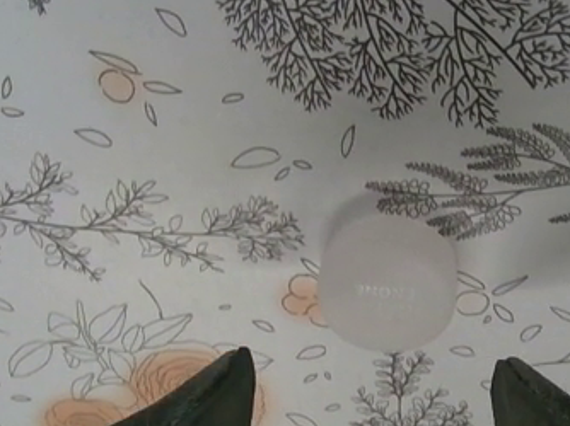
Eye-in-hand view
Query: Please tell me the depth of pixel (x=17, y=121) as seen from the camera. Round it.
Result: Approximately 16 cm
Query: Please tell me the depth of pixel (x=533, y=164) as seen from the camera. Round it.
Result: Approximately 14 cm
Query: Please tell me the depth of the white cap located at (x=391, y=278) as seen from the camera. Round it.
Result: Approximately 16 cm
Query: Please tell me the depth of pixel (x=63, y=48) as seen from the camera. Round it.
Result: Approximately 15 cm
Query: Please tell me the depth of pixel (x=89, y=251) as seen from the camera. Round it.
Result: Approximately 17 cm
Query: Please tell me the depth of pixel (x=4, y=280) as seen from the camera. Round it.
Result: Approximately 18 cm
